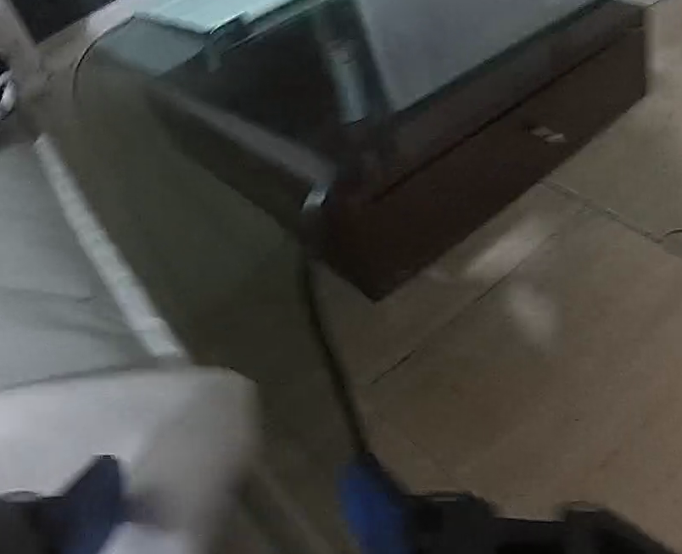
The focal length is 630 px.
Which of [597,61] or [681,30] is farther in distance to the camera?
[681,30]

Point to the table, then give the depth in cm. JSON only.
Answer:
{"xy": [397, 46], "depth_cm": 42.5}

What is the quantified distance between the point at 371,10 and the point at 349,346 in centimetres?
43.0

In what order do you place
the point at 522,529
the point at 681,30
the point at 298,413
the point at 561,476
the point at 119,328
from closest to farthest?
the point at 522,529
the point at 119,328
the point at 561,476
the point at 298,413
the point at 681,30

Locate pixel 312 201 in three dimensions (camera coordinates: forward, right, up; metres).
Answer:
(0.359, -0.016, 0.043)

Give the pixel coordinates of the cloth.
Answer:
(72, 438)

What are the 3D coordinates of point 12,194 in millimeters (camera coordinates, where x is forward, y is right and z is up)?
(343, -196, 53)

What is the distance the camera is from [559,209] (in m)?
0.875

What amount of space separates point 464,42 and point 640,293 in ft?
1.558

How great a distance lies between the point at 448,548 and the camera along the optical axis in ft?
0.259

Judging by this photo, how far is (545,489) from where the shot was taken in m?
0.593

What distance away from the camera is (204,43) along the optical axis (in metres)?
0.520

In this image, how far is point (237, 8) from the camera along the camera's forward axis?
1.696ft

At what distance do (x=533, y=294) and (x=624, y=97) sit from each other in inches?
11.38

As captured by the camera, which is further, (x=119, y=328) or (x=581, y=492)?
(x=581, y=492)

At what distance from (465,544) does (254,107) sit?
391mm

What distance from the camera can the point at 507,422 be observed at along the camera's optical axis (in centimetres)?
65.9

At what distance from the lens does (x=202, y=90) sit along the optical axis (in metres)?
0.478

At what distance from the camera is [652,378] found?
2.125ft
